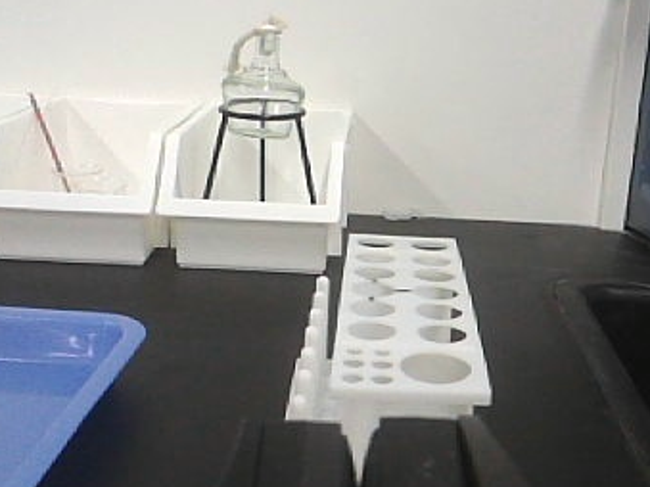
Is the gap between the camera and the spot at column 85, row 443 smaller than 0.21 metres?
No

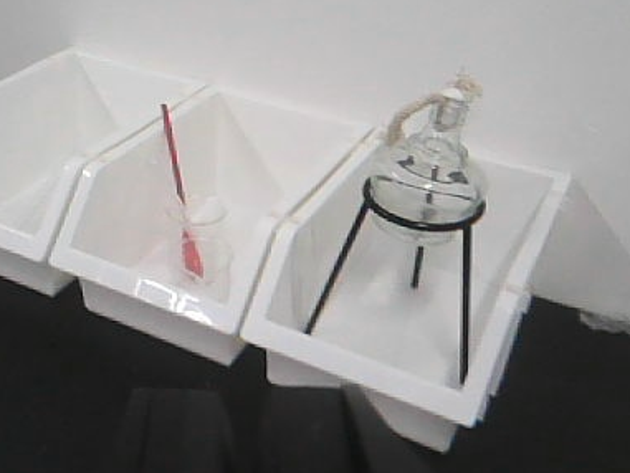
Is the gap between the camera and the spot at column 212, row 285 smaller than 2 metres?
Yes

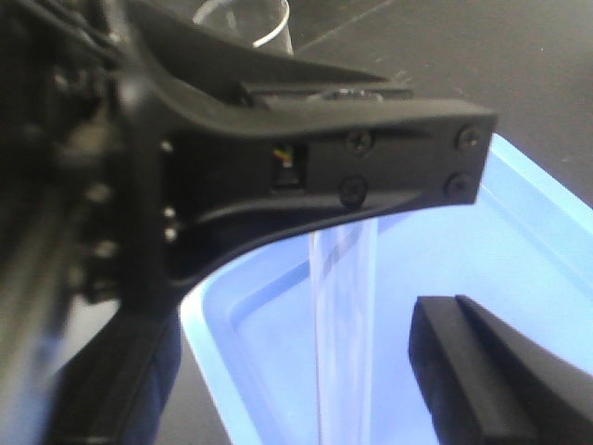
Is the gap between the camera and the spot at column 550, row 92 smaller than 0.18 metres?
No

